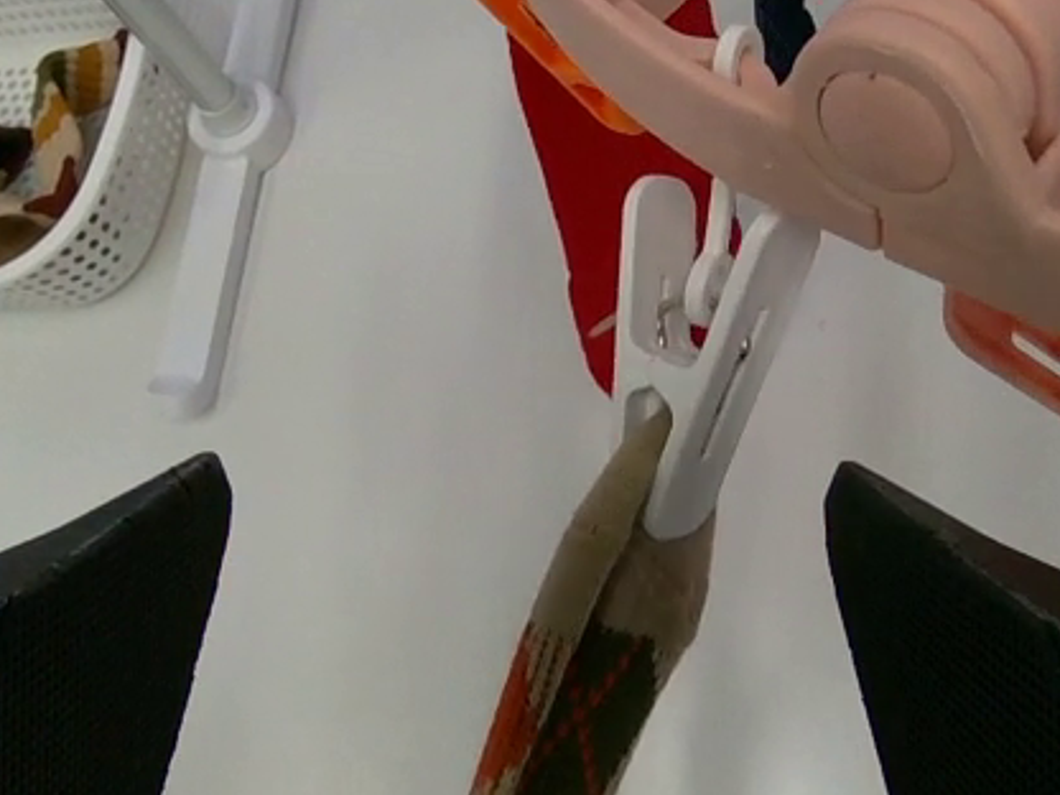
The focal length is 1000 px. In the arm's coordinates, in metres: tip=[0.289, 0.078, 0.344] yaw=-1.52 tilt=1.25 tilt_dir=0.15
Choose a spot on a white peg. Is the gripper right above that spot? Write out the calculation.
White peg: pixel (704, 378)
Spot straight below the gripper: (736, 646)
Gap right in the image: about 0.028 m (as if seen from straight overhead; perspective puts the point's pixel left of the landing spot)
Gap up in the image: about 0.008 m
Image right, in the arm's axes = (cos(yaw), sin(yaw)) = (cos(-1.52), sin(-1.52)) = (0.051, -0.999)
Image up, in the arm's axes = (-sin(yaw), cos(yaw)) = (0.999, 0.051)
Move = gap right * image right + gap up * image up = 0.028 * (0.051, -0.999) + 0.008 * (0.999, 0.051) = (0.009, -0.028) m
Goal = tip + move = (0.289, 0.078) + (0.009, -0.028) = (0.298, 0.050) m
Length of the move = sqrt(0.009^2 + (-0.028)^2) = 0.029 m
Lined up (within 0.02 m)? 0.029 >= 0.02, so no
